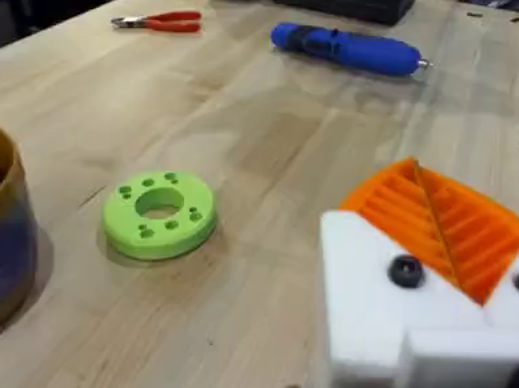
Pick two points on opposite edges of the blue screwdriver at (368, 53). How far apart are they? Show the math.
Real size ≈ 21.9 cm
Edges: (270, 37), (428, 63)
Apparent size = sqrt((428 - 270)^2 + (63 - 37)^2) = 160 px
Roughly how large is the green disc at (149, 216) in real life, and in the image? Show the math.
Real size ≈ 8.5 cm
Edges: (103, 216), (215, 216)
Apparent size = 215 - 103 = 112 px
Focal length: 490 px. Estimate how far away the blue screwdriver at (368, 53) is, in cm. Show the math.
Distance = focal length * real size / apparent size = 490 * 21.9 / 160 = 67.1 cm
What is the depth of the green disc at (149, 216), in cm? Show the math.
Distance = focal length * real size / apparent size = 490 * 8.5 / 112 = 37.2 cm
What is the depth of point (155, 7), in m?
0.811
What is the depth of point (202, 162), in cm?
46.9
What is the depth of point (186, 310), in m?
0.331
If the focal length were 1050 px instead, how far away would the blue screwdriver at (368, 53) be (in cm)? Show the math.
Distance = focal length * real size / apparent size = 1050 * 21.9 / 160 = 143.7 cm
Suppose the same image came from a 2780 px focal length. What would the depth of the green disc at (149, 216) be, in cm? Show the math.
Distance = focal length * real size / apparent size = 2780 * 8.5 / 112 = 211.0 cm
